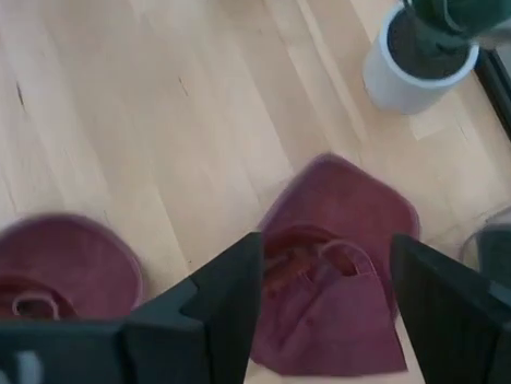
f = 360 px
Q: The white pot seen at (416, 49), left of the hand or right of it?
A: Right.
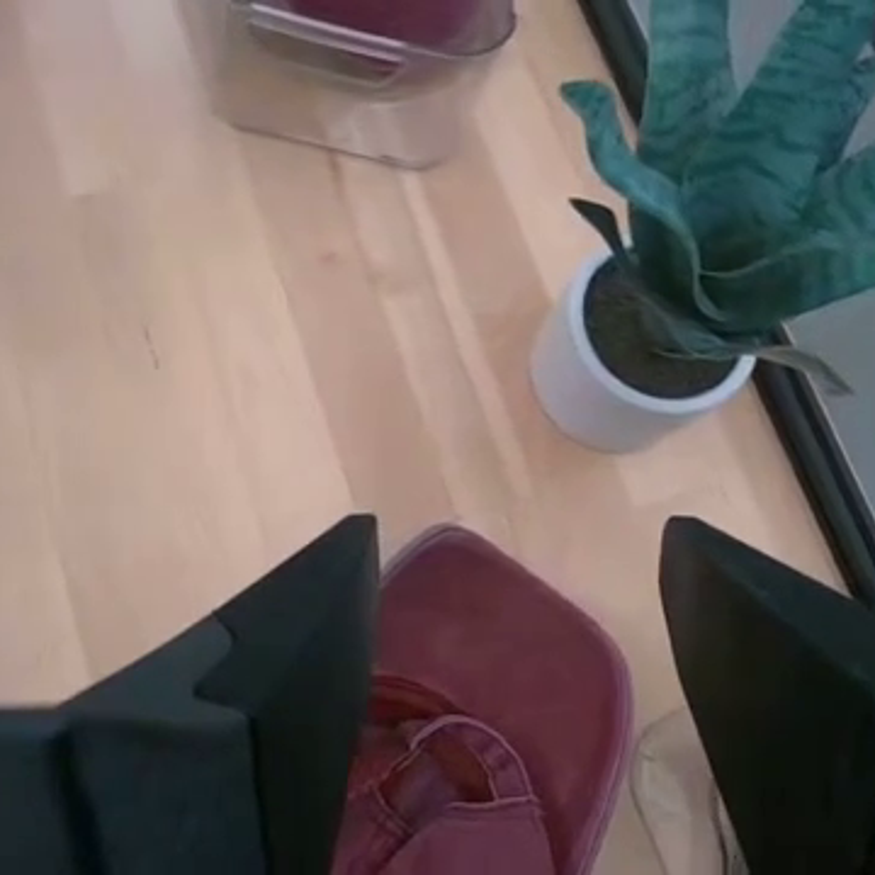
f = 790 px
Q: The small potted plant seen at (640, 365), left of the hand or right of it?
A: Right.
